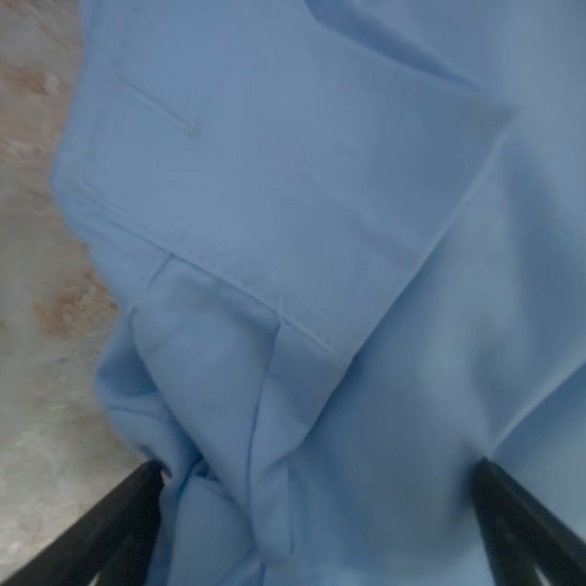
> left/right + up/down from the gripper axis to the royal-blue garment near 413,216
Move 23 mm right and 68 mm up.
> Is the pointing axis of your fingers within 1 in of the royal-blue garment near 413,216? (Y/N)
N
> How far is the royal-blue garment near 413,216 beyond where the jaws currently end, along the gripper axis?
About 13 mm along the axis.
